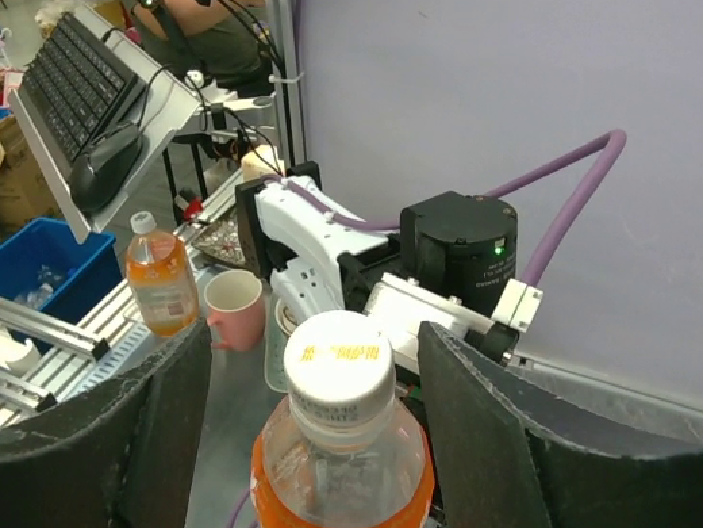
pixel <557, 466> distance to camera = 6 centimeters.
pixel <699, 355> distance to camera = 72 centimeters.
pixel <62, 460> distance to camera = 6 centimeters.
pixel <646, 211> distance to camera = 63 centimeters.
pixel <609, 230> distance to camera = 66 centimeters.
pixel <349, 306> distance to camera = 40 centimeters.
